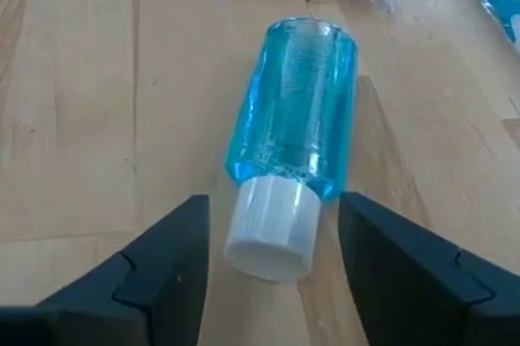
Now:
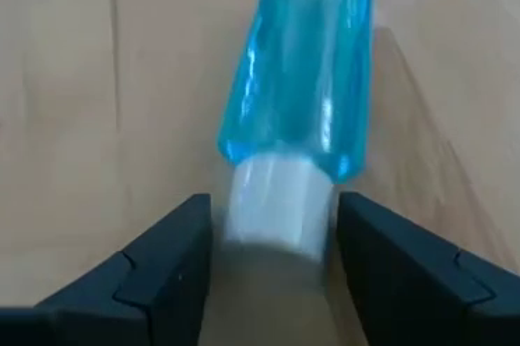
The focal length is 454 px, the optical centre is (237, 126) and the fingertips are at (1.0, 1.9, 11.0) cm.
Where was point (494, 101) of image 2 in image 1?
[452, 146]
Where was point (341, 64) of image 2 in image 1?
[329, 106]
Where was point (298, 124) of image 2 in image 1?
[292, 153]
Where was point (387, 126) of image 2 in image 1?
[362, 159]
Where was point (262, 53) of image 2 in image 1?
[263, 92]
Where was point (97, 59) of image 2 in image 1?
[118, 84]
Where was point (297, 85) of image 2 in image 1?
[292, 121]
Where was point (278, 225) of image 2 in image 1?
[275, 235]
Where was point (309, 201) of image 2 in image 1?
[302, 217]
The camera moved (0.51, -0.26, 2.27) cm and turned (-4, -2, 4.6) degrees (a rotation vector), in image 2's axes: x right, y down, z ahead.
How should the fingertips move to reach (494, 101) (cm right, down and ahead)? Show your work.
In image 1: (452, 146)
Lens distortion: small, but the shift is too small to rely on once the turn is undone
Depth by eye ≈ 13.4 cm
Right of the camera = (x - centre x) · depth / focal length = (494 - 237) · 13.4 / 454 = 7.6 cm
Down from the camera = (y - centre y) · depth / focal length = (101 - 126) · 13.4 / 454 = -0.7 cm
Offset = (right, down, depth) - fingertips = (7.6, -0.7, 13.4) - (1.0, 1.9, 11.0) = (6.6, -2.6, 2.4) cm
Would closing now pinch that exact spot? no
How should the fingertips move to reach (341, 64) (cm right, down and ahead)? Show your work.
In image 1: (329, 106)
Lens distortion: small
With the camera's turn undone = (329, 106) rotated by (4, 2, -4.6) degrees = (343, 66)
Parallax in x = 343 - 341 = 2 px, too small to triangulate
Depth by eye ≈ 11.2 cm
Right of the camera = (x - centre x) · depth / focal length = (341 - 237) · 11.2 / 454 = 2.6 cm
Down from the camera = (y - centre y) · depth / focal length = (64 - 126) · 11.2 / 454 = -1.5 cm
Offset = (right, down, depth) - fingertips = (2.6, -1.5, 11.2) - (1.0, 1.9, 11.0) = (1.6, -3.4, 0.2) cm
Would closing now pinch that exact spot? no
